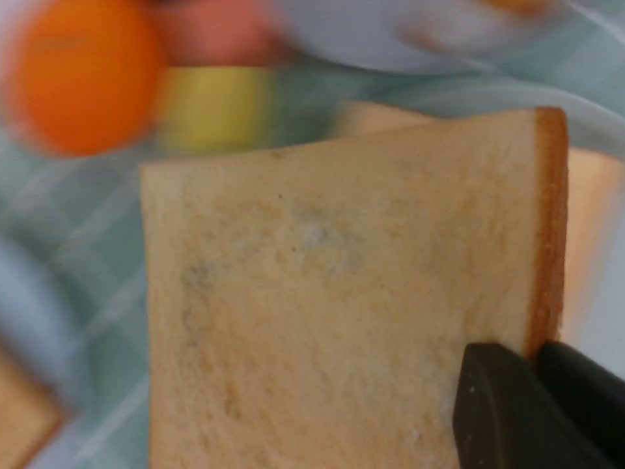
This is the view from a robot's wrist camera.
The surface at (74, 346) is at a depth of 0.270m.
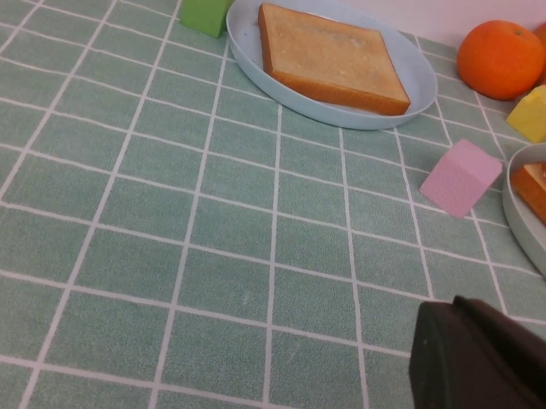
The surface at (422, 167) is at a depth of 0.379m.
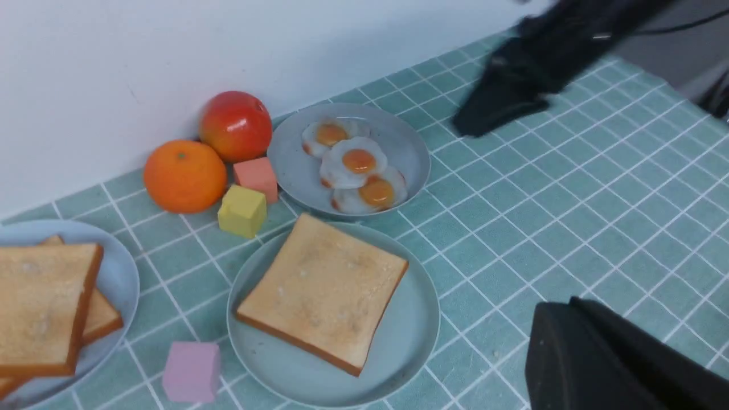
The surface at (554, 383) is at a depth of 0.095m.
